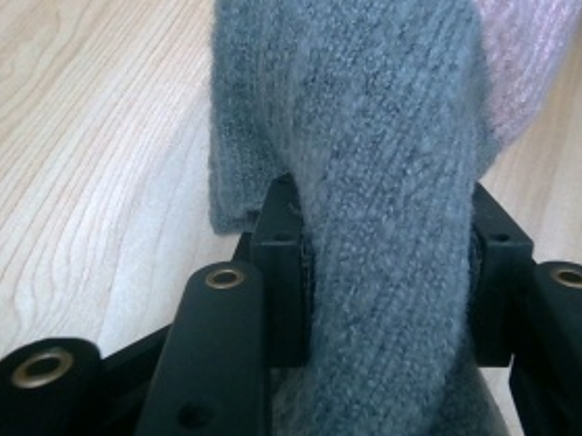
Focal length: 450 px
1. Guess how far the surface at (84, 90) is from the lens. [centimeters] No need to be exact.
Looking through the camera, the surface at (84, 90) is about 24 cm away.
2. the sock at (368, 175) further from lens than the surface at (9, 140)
No.
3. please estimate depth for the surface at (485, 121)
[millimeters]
The surface at (485, 121) is at a depth of 90 mm.
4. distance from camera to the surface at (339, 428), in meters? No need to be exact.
The camera sees the surface at (339, 428) at a depth of 0.08 m.
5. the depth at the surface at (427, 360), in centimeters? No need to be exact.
The camera is separated from the surface at (427, 360) by 7 cm.
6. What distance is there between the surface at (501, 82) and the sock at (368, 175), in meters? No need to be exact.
The distance separating the surface at (501, 82) and the sock at (368, 175) is roughly 0.04 m.
